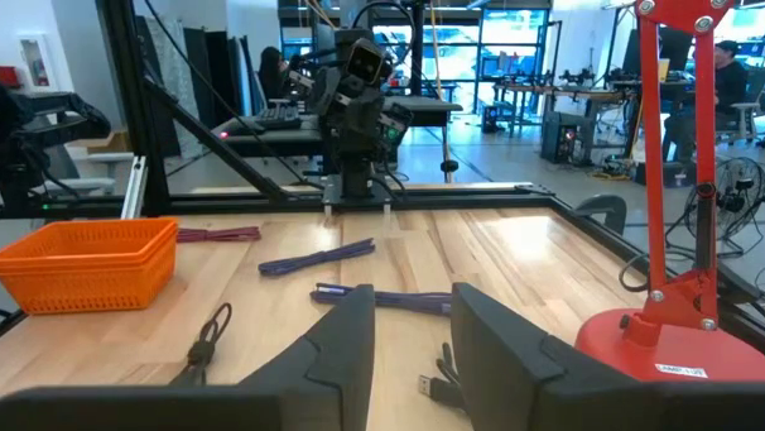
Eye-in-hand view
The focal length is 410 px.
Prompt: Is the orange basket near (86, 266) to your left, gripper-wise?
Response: Yes

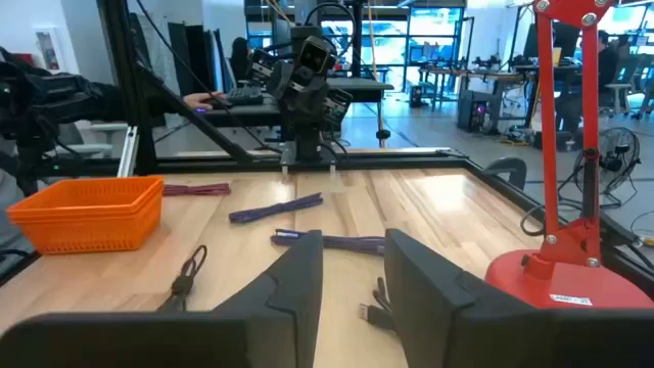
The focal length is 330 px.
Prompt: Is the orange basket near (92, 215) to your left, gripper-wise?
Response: Yes

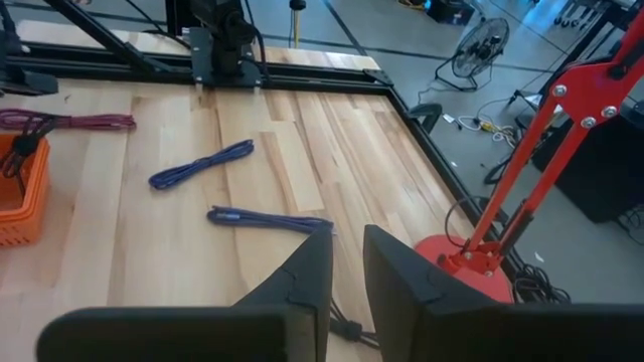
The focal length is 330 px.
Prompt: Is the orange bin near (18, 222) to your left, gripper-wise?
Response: Yes

